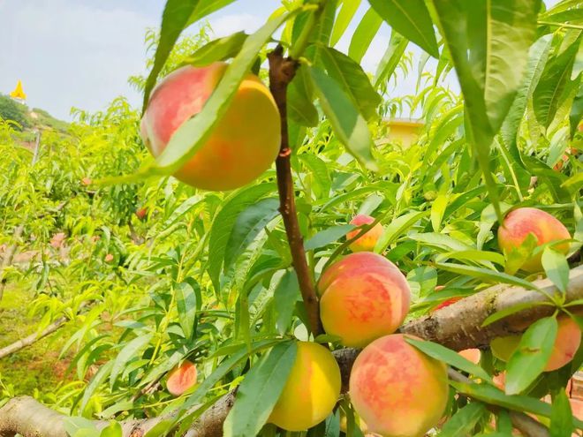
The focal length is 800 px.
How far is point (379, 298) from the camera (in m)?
0.565
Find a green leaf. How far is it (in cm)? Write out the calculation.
Position in the image: (215, 101)
Opposite edges: (162, 172), (296, 10)
Apparent span = √((296 - 162)² + (172 - 10)²) = 210 px
Actual span ≈ 9.8 cm
Depth = focal length × actual span / apparent span = 800 × 9.8 / 210 = 37.3 cm
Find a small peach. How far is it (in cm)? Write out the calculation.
Position in the image: (363, 298)
Opposite edges: (334, 335), (392, 263)
Apparent span = √((392 - 334)² + (335 - 263)²) = 92 px
Actual span ≈ 6.6 cm
Depth = focal length × actual span / apparent span = 800 × 6.6 / 92 = 57.4 cm
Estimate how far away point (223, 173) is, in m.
0.420
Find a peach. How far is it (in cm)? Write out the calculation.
Position in the image: (229, 136)
Opposite edges: (153, 94), (275, 157)
Apparent span = √((275 - 153)² + (157 - 94)²) = 137 px
Actual span ≈ 7.3 cm
Depth = focal length × actual span / apparent span = 800 × 7.3 / 137 = 42.6 cm
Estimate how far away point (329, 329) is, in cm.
56.9
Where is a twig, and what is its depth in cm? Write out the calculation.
Position in the image: (286, 185)
Opposite edges: (276, 48), (313, 334)
Apparent span = √((313 - 276)² + (334 - 48)²) = 288 px
Actual span ≈ 17.0 cm
Depth = focal length × actual span / apparent span = 800 × 17.0 / 288 = 47.2 cm
